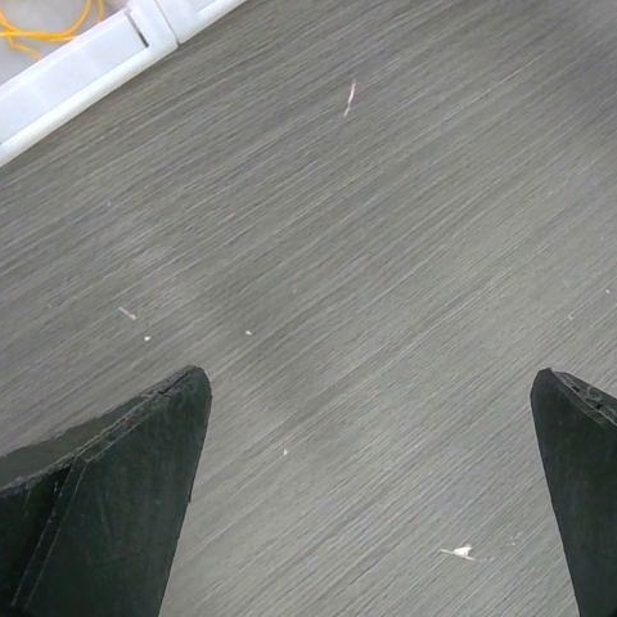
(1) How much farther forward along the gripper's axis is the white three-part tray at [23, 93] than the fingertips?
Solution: 173 millimeters ahead.
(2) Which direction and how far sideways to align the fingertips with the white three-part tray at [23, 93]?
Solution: My estimate is 176 millimeters left.
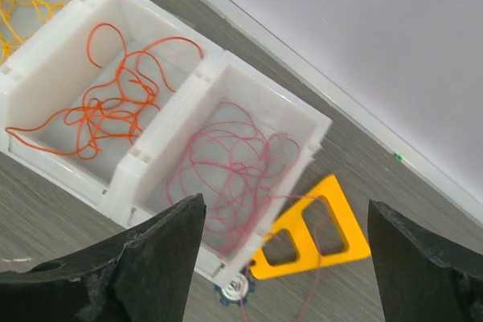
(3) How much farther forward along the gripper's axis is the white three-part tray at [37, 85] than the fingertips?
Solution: 156 millimeters ahead.
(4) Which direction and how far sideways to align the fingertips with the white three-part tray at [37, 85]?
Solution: My estimate is 213 millimeters left.
